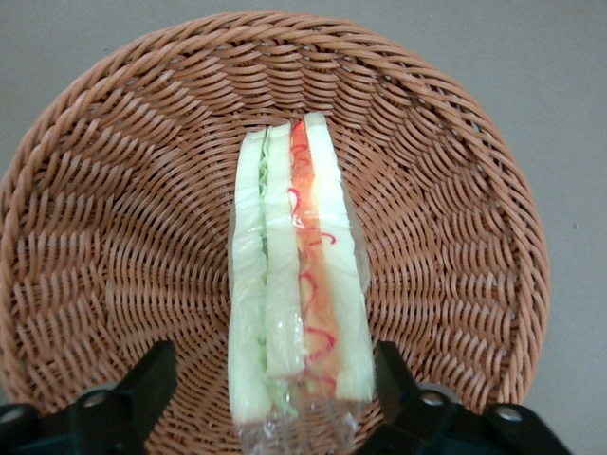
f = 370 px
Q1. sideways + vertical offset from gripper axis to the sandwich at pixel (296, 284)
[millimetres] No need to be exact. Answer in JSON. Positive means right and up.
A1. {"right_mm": 9, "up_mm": 38}

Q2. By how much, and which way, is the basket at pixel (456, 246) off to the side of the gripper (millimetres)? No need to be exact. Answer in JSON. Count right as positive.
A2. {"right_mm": 103}

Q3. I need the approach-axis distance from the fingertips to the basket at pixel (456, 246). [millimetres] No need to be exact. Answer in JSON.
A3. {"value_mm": 62}

